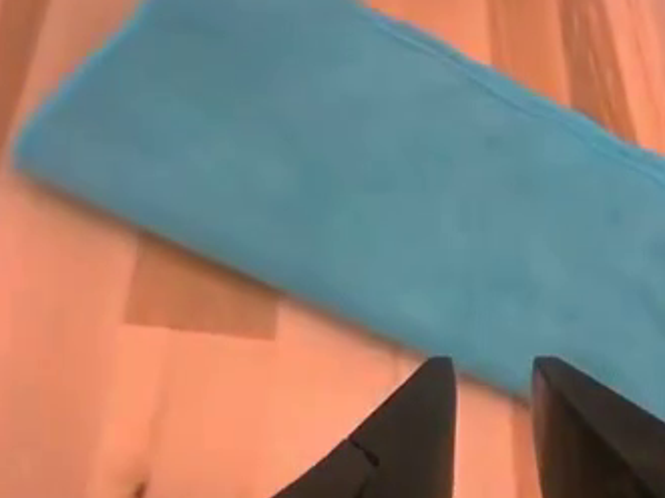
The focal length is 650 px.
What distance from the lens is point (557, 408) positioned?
0.082 m

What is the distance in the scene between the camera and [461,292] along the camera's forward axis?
24.7 centimetres

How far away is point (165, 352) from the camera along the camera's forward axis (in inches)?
8.22

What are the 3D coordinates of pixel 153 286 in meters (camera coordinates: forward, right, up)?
(0.217, -0.055, -0.012)

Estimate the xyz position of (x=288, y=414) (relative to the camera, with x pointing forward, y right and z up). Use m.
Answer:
(0.209, -0.013, -0.053)

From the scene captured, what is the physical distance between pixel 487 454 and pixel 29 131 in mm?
185

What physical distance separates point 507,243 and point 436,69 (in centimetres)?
8.7

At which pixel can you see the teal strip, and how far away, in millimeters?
[410,185], 256 millimeters

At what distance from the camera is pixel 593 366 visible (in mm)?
245

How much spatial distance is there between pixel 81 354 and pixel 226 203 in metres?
0.068

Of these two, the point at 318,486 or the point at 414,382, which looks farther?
the point at 414,382

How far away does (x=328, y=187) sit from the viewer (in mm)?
249

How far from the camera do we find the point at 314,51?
0.269m

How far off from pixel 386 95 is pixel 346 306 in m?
0.093

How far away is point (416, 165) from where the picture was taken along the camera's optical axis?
0.259 metres

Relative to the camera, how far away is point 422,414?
3.16 inches

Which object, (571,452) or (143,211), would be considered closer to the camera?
(571,452)
